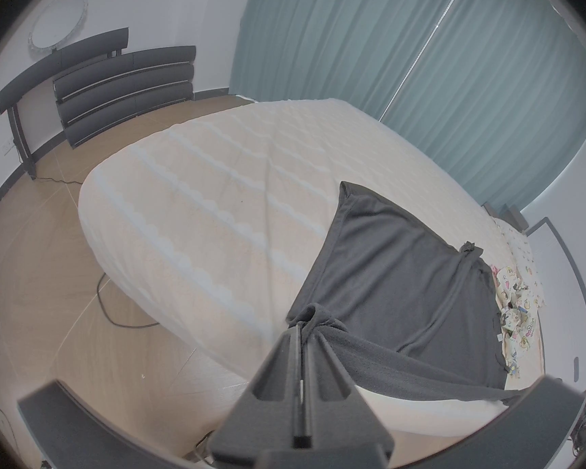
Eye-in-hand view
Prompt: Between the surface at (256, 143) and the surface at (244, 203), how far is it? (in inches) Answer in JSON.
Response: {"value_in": 7.1}

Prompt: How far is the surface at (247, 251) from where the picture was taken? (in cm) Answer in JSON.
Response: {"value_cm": 19.9}

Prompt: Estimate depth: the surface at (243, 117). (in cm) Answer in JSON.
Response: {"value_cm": 39.5}

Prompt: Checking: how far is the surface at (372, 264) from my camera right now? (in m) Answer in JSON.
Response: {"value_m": 0.237}

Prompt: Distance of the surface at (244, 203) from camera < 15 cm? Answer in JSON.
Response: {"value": false}

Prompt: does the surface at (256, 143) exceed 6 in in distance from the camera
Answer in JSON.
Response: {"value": true}

